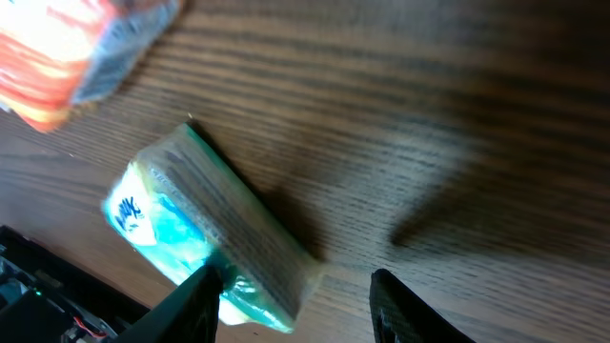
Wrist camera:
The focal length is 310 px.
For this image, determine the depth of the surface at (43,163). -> 0.20 m
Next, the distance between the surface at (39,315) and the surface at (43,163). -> 0.25 m
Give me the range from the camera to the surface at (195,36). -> 0.08 m
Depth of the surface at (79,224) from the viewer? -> 0.24 m
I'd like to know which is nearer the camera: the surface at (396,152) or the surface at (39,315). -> The surface at (396,152)
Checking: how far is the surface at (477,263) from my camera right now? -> 0.09 m
